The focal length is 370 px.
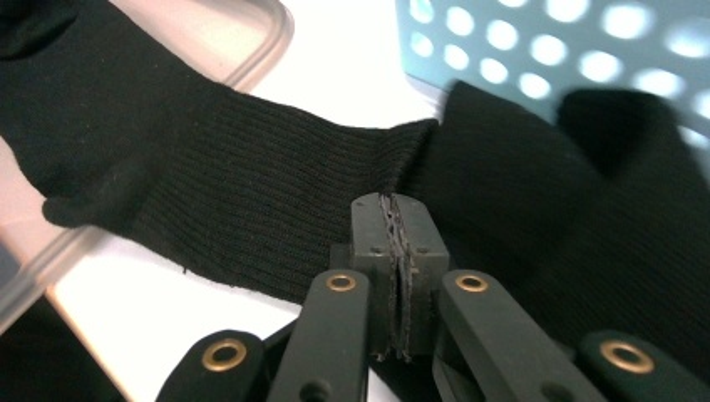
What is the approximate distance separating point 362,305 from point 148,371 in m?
0.096

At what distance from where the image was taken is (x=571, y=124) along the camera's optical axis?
0.333 feet

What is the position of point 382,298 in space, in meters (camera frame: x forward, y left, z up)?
(0.080, -0.006, -0.021)

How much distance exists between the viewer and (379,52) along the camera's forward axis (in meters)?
0.172

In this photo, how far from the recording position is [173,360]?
0.119 meters

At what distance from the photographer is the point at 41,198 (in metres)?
0.159

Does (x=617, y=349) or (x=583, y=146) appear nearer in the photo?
(x=617, y=349)

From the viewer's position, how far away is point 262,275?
125mm

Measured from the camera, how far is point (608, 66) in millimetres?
102

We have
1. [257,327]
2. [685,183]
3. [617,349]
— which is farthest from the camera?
[257,327]

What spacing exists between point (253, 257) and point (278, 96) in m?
0.079

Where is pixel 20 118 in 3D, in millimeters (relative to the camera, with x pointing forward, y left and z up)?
(176, 162, 40)

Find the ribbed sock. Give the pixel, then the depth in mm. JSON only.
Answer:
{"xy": [208, 168], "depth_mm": 143}

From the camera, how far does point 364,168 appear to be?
5.05 inches

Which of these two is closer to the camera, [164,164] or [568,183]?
[568,183]

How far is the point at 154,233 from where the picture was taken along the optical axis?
0.447 ft

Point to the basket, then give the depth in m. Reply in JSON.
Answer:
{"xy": [543, 42], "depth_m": 0.109}

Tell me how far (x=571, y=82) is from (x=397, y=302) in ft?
0.288

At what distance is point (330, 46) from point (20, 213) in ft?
0.517
